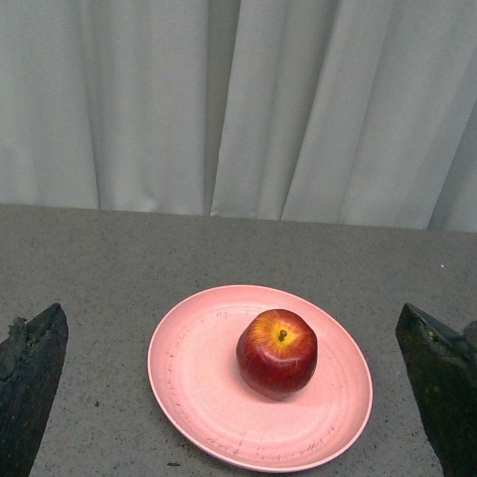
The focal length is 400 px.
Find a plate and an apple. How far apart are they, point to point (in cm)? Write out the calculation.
Plate: pixel (256, 432), depth ≈ 36.8 cm
Apple: pixel (276, 348), depth ≈ 36.6 cm
Gap in the image plane ≈ 8.1 cm
Depth gap = 36.8 - 36.6 = 0.2 cm
Straight-line distance = sqrt(gap in the image plane^2 + depth gap^2) = sqrt(8.1^2 + 0.2^2) = 8.1 cm
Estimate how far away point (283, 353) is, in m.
0.363
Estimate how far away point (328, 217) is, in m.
0.700
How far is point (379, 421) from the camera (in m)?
0.390
